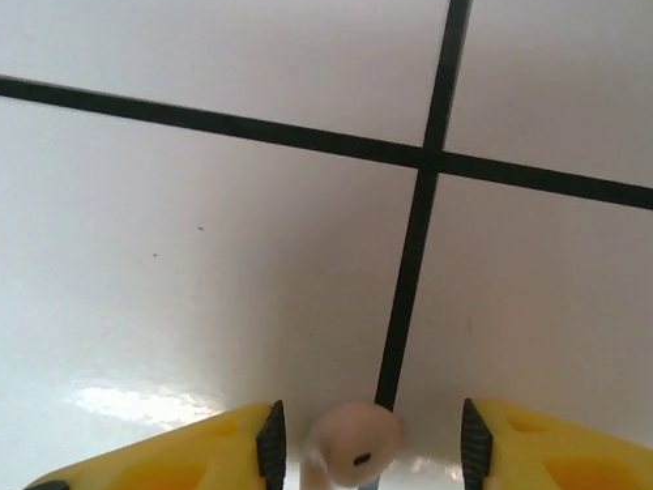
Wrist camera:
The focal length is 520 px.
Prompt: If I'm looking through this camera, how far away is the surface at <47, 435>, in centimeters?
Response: I'd estimate 11.2 centimeters.

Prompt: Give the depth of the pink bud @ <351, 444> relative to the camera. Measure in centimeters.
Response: Maybe 9.9 centimeters.

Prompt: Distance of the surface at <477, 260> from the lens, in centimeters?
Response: The surface at <477, 260> sits about 9.6 centimeters away.

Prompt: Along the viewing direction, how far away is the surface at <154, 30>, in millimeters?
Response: I'd estimate 96 millimeters.

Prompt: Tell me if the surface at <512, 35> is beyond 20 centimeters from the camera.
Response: No.

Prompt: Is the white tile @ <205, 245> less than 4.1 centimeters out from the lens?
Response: No.

